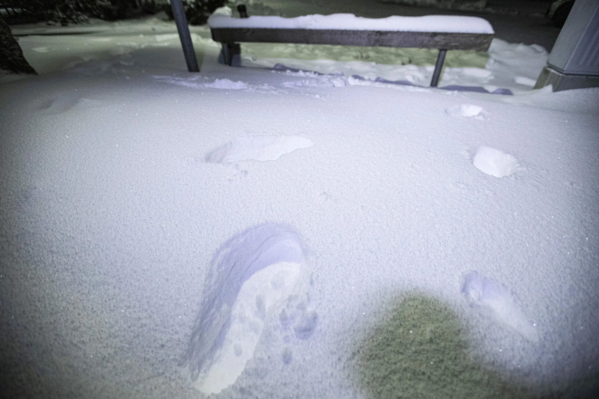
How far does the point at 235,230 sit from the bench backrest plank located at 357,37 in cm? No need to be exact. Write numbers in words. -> One hundred sixty centimetres
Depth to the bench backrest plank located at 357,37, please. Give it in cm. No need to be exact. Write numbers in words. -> One hundred eighty-three centimetres
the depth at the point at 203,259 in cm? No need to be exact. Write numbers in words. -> Eighty centimetres
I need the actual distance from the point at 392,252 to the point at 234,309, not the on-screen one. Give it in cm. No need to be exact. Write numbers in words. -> Forty-five centimetres
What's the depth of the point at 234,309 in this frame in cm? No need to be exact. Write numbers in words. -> Seventy-two centimetres
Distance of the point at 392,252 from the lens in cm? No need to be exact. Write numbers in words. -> Eighty-one centimetres
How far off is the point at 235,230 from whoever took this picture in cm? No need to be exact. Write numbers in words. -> Eighty-four centimetres
